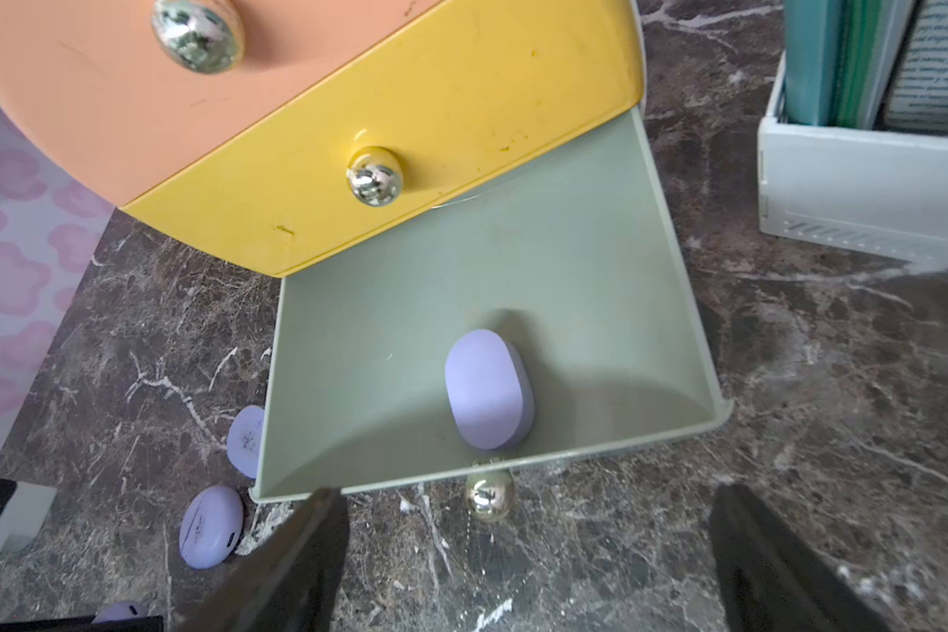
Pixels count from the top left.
Q: If I add a logo on one half, which half keeps it off the metal knob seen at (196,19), right or left?
A: Right.
Q: If the metal knob were knocked straight sideways toward the closer of the photo's left and right edges, which edge would it head for, right or left?
A: Left.
